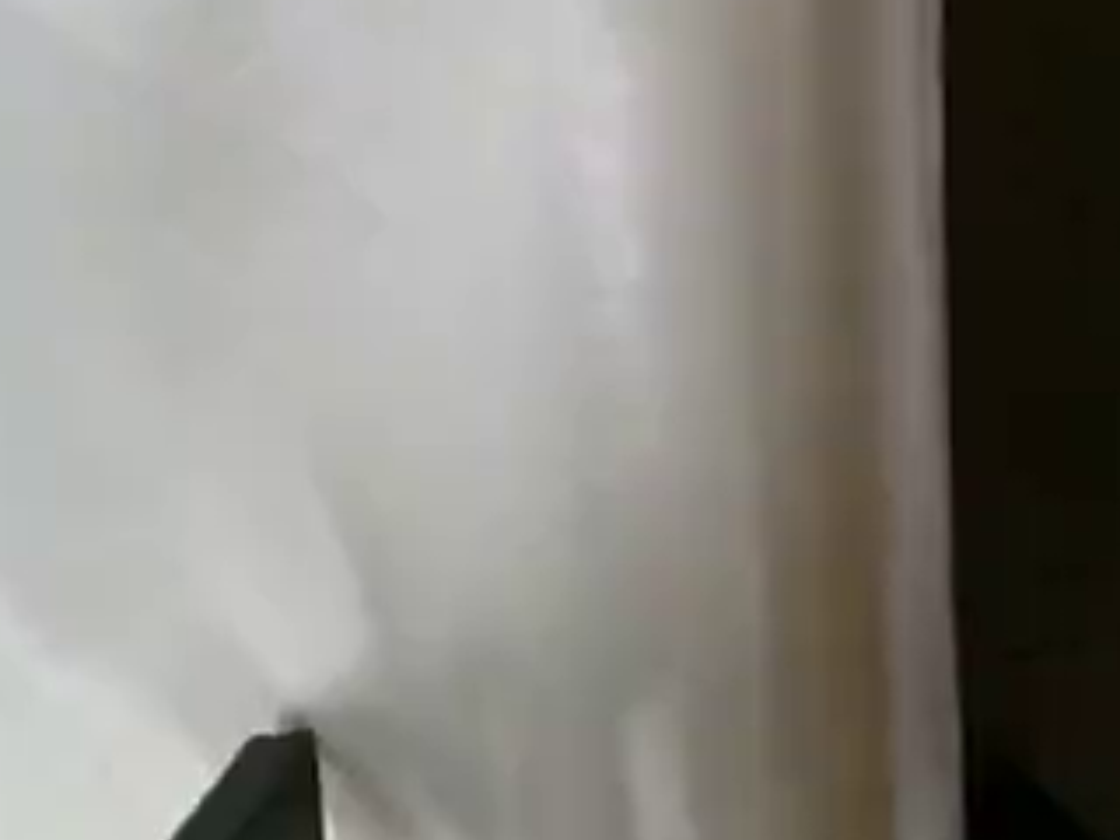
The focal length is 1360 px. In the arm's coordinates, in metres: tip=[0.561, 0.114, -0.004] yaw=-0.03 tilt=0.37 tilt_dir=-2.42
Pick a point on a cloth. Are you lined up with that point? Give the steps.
Cloth: pixel (274, 26)
Where the gripper would land: (658, 760)
Error right in the image ≈ -0.020 m
Error up in the image ≈ 0.088 m
Image right, in the arm's axes = (cos(yaw), sin(yaw)) = (cos(-0.03), sin(-0.03)) = (1.000, -0.030)
Image up, in the arm's axes = (-sin(yaw), cos(yaw)) = (0.030, 1.000)
Move = error right * image right + error up * image up = -0.020 * (1.000, -0.030) + 0.088 * (0.030, 1.000) = (-0.017, 0.089) m
New position = tip + move = (0.561, 0.114) + (-0.017, 0.089) = (0.544, 0.203) m
Distance to move = sqrt((-0.017)^2 + 0.089^2) = 0.091 m
Lined up (within 0.02 m)? 0.091 >= 0.02, so no
